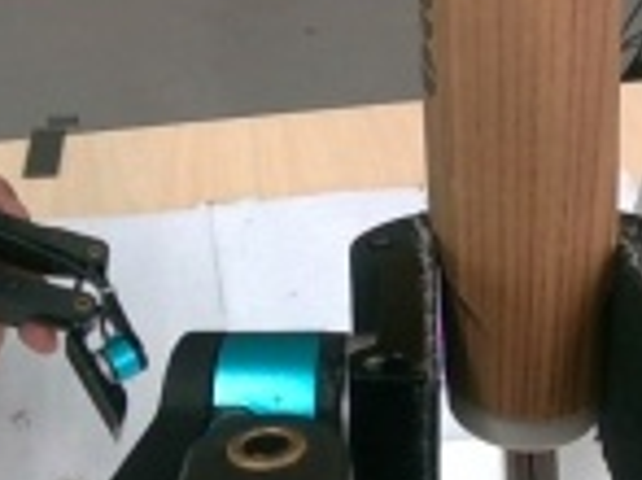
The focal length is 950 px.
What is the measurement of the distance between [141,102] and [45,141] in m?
1.056

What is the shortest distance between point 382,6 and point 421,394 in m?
1.851

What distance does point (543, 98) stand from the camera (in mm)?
86

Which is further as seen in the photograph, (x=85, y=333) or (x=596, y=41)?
(x=85, y=333)

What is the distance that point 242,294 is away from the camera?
1.706ft

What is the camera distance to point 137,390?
1.574 feet

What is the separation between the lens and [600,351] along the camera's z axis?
3.80 inches

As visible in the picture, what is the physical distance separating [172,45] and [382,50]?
0.382 metres

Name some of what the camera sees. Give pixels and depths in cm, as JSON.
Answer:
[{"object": "handle", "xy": [530, 67], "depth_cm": 8.5}]

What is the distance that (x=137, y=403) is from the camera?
474mm

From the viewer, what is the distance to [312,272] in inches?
20.90

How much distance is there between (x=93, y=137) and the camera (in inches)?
25.00

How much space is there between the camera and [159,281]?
20.77 inches

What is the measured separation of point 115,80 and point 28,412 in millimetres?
1304

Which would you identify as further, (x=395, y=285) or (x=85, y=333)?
(x=85, y=333)

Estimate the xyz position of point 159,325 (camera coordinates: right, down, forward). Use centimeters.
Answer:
(-8.3, 4.5, 50.7)

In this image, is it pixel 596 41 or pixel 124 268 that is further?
pixel 124 268

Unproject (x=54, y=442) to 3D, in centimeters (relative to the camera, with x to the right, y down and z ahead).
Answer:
(-12.4, 9.6, 45.9)
